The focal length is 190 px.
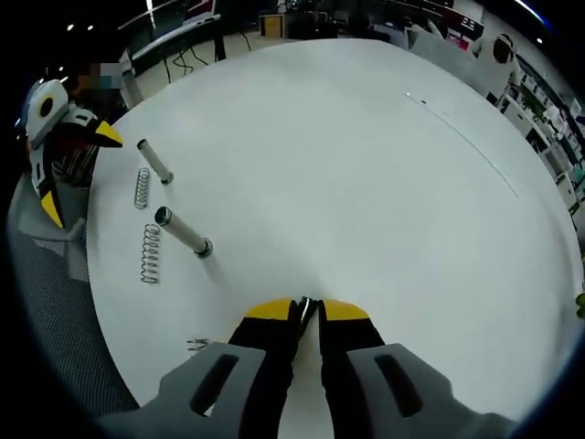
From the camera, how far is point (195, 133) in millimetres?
213

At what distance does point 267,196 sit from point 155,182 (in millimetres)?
141

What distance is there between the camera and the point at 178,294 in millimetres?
122

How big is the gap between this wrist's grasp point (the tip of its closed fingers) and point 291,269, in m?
0.028

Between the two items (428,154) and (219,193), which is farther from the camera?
(428,154)

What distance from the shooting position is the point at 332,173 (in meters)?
0.175

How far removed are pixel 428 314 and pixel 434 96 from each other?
0.443 metres

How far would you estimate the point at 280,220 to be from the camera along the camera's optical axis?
15.2 cm

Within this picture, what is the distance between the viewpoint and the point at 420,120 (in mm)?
231

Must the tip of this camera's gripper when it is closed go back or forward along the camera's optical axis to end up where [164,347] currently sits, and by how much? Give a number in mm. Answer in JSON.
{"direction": "back", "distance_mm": 26}

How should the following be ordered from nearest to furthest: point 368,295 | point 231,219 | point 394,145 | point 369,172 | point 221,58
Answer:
point 368,295
point 231,219
point 369,172
point 394,145
point 221,58

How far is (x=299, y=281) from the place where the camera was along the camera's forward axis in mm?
129

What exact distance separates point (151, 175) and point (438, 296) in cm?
32.2

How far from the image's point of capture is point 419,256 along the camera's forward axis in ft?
0.442

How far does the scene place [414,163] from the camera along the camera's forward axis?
0.184 metres

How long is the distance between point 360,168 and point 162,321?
0.737 ft

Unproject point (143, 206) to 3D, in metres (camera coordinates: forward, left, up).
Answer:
(0.162, 0.172, 0.012)

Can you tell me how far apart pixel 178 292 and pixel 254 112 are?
22.6 centimetres

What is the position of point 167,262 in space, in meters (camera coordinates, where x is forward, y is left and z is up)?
(0.134, 0.112, -0.039)

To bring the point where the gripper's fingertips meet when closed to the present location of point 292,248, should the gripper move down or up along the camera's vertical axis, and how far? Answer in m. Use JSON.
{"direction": "up", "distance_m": 0.039}

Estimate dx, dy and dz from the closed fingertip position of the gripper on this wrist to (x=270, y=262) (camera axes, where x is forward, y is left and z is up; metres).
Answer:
(0.011, 0.025, 0.029)

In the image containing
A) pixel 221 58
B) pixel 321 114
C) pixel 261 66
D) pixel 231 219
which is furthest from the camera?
pixel 221 58

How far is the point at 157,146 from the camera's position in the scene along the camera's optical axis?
20.9 cm

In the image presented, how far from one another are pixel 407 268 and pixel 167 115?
40.5 centimetres

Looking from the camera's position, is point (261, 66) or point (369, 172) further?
point (261, 66)

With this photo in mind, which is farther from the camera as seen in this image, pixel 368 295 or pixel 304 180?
pixel 304 180

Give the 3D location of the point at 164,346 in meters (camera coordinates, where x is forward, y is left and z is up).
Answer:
(0.100, 0.107, -0.103)
